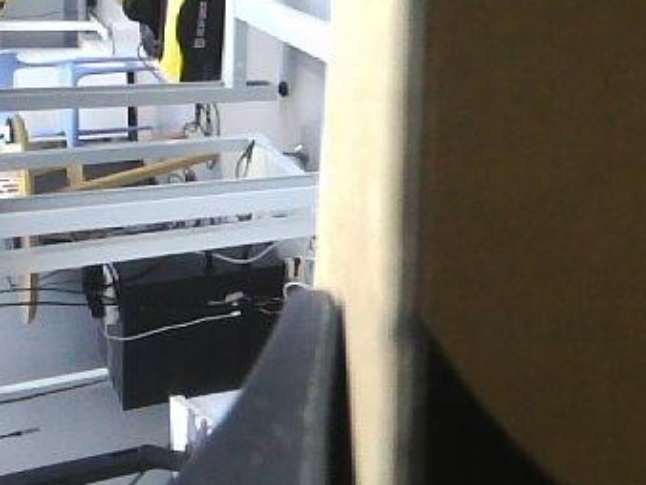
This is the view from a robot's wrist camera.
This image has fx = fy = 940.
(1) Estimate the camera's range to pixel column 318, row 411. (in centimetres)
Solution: 9.0 cm.
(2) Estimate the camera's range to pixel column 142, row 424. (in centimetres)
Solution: 337.8 cm.
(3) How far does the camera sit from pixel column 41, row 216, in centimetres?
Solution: 225.8 cm.
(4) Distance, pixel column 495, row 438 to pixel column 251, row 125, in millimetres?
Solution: 3735 mm.
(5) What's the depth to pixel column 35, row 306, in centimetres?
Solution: 384.4 cm.
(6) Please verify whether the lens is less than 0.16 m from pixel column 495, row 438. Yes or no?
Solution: Yes.
